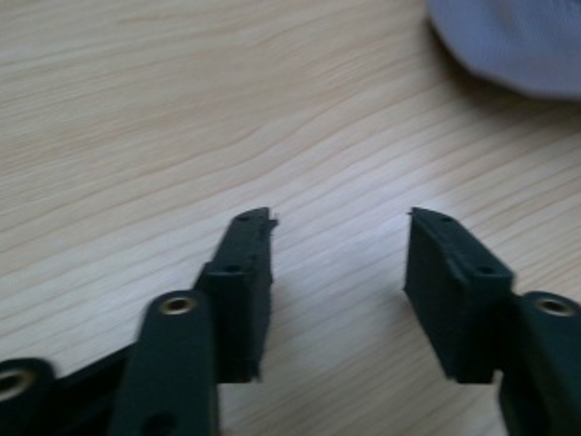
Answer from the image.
What's the depth to point column 240, row 208? 130 mm or so.
Is point column 558, row 206 nearer than 50 mm to the camera or not? True or false? false
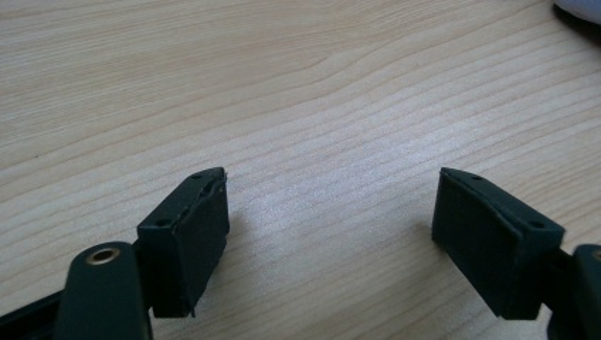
What's the depth to point column 213, row 55? 147 mm or so.
Is point column 332, row 196 nearer than 50 mm to the camera or not? True or false? false
